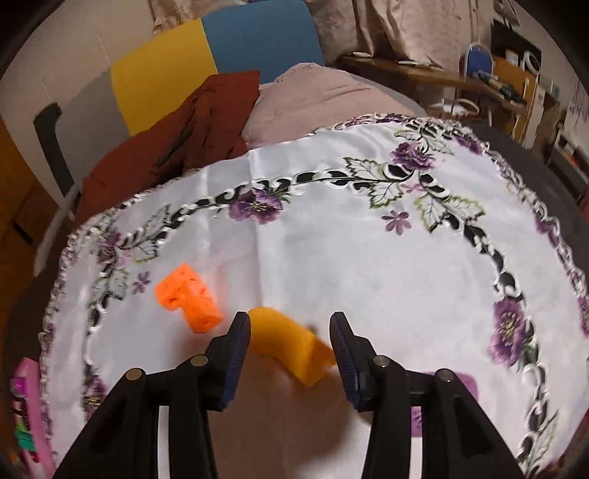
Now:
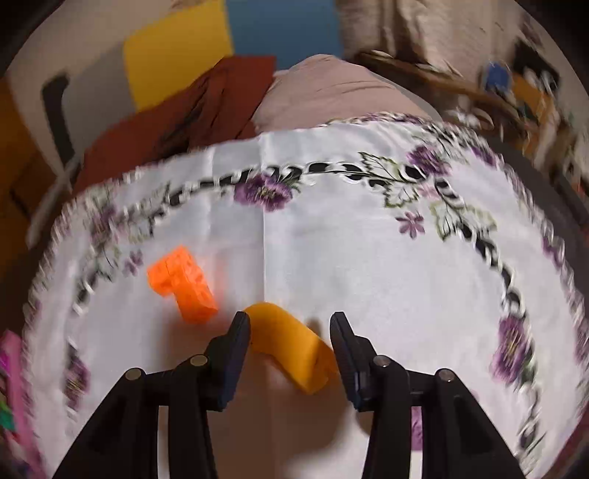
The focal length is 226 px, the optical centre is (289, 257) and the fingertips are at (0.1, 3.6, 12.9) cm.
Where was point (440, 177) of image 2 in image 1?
[425, 172]
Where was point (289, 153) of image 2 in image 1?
[278, 166]
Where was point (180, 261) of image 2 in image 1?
[184, 277]
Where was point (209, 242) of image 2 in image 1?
[209, 257]
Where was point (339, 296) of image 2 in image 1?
[333, 295]
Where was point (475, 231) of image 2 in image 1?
[462, 220]
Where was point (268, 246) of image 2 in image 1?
[264, 256]
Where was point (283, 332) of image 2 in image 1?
[281, 333]
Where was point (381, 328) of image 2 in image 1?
[376, 322]
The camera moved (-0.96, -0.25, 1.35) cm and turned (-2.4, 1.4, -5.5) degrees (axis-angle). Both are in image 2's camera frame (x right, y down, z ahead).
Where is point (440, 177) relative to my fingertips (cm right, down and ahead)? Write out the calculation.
In image 1: (425, 172)
Lens distortion: too large to triangulate
Depth by eye ≈ 21.6 cm
Right of the camera ≈ 18.3 cm
Down from the camera ≈ -9.7 cm
From the fingertips = (right, down, depth) − fingertips = (18.3, -9.7, 21.6) − (0.1, 3.6, 12.9) = (18.2, -13.3, 8.7) cm
Between the fingers? no
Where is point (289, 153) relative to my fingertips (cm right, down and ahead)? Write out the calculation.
In image 1: (278, 166)
Lens distortion: small
Without the rotation = (278, 166) rotated by (2.4, -1.4, 5.5) degrees = (282, 154)
Parallax in x = 282 − 289 = -7 px, too small to triangulate
Depth by eye ≈ 25.4 cm
Right of the camera ≈ 0.1 cm
Down from the camera ≈ -12.6 cm
From the fingertips = (right, down, depth) − fingertips = (0.1, -12.6, 25.4) − (0.1, 3.6, 12.9) = (0.0, -16.2, 12.5) cm
Between the fingers? no
